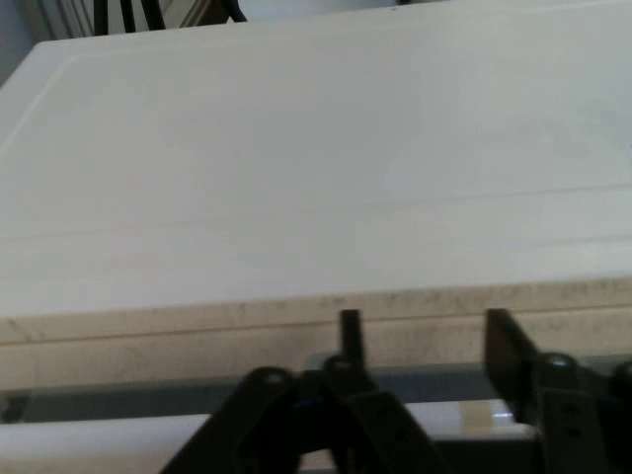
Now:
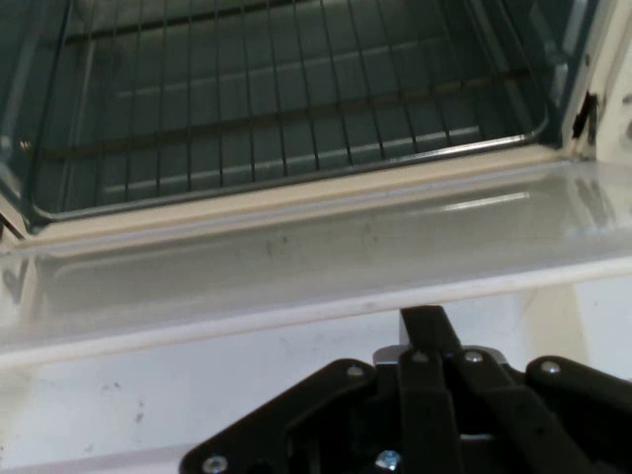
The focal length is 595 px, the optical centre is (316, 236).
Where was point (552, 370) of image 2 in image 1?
on the gripper
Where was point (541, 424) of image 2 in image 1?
on the gripper
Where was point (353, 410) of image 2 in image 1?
moved
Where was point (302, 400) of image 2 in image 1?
on the gripper
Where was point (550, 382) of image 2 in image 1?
on the gripper
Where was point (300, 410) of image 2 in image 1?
on the gripper
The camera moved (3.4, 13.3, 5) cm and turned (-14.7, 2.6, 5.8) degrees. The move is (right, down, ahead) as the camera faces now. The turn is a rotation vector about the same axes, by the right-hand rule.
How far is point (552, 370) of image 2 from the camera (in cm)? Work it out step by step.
In image 1: it moves with the camera, so can't triangulate
Depth by eye ≈ 13.4 cm
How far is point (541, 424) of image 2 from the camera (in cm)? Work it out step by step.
In image 1: it moves with the camera, so can't triangulate
Depth by eye ≈ 10.6 cm
